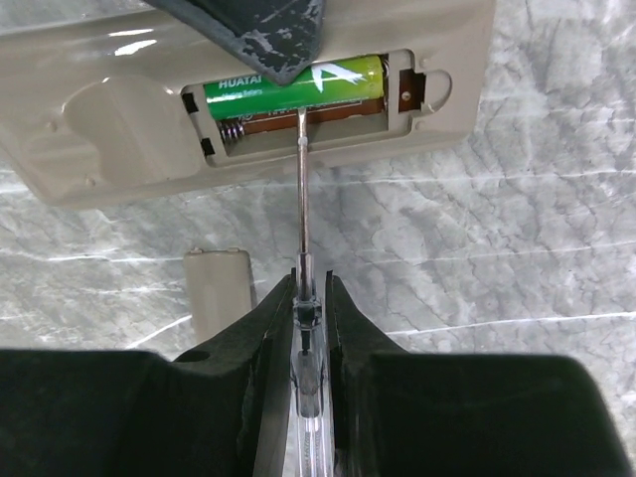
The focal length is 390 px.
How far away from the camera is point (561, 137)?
0.14 m

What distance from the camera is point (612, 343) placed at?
7.75 inches

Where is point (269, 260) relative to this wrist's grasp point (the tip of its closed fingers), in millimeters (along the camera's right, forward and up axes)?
(-16, 3, 9)

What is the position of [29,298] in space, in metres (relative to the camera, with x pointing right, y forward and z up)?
(-0.117, 0.153, -0.024)

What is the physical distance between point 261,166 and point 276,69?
1.36 inches

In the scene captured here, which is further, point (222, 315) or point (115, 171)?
point (222, 315)

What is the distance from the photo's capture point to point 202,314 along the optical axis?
0.521ft

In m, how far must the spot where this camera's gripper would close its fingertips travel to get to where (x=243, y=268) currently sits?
0.03

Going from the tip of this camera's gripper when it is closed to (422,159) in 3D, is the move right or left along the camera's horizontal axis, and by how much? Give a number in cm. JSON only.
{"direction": "right", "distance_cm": 3.9}

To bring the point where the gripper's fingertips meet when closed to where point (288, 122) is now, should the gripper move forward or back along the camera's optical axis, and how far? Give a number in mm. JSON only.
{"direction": "back", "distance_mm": 37}

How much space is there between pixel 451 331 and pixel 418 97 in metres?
0.12

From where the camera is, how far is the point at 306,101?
9.8cm

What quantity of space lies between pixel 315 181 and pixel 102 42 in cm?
7.2

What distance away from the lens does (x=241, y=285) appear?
154mm

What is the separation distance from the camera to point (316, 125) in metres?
0.11

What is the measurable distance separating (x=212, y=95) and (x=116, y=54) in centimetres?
2.3

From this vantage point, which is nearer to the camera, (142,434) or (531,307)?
(142,434)

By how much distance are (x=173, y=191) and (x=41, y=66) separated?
0.04 metres

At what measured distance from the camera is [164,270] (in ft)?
0.49

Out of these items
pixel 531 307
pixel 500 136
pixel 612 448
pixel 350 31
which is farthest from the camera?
pixel 531 307

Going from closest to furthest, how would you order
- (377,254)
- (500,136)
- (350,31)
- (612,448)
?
1. (612,448)
2. (350,31)
3. (500,136)
4. (377,254)

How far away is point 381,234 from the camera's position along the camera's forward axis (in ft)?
0.49

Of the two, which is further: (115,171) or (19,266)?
(19,266)

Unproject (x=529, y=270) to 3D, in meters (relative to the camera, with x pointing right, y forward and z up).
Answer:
(0.087, 0.167, -0.015)

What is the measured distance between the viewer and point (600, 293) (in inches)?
6.98

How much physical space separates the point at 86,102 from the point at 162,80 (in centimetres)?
2.0

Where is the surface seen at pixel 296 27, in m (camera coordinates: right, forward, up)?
(-0.006, 0.078, 0.042)
